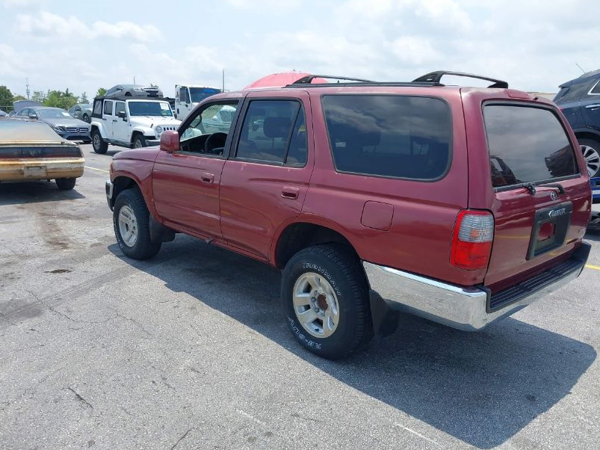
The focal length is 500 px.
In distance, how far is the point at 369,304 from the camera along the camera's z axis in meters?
3.26

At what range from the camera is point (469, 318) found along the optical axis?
276 centimetres

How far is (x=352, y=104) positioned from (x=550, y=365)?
2.31 metres

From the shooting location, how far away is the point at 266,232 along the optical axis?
12.6 feet

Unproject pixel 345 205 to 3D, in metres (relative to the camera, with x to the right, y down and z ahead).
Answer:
(0.30, -0.13, 3.22)

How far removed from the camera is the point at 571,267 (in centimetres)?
361

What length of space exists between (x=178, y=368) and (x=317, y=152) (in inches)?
69.3

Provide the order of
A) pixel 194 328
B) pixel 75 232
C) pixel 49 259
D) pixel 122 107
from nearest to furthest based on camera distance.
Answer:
1. pixel 194 328
2. pixel 49 259
3. pixel 75 232
4. pixel 122 107

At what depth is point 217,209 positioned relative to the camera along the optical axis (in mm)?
4298

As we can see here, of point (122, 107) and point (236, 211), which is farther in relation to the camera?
point (122, 107)

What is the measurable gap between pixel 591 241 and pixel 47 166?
8893mm

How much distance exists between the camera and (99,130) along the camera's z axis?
55.2 feet

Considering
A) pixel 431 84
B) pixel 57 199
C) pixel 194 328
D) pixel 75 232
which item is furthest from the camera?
pixel 57 199

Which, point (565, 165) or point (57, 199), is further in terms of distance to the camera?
point (57, 199)

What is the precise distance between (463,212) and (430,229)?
209 millimetres

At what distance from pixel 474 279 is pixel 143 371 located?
2186 millimetres

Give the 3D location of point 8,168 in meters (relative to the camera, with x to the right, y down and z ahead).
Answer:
(-4.97, -0.96, 8.44)

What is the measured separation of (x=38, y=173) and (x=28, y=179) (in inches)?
10.0

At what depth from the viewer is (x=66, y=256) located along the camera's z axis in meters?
5.80

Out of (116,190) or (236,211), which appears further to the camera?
(116,190)

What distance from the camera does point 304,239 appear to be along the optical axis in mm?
3816

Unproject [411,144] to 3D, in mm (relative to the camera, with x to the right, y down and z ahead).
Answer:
(675, -487, 3011)

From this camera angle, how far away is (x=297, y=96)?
3761 mm
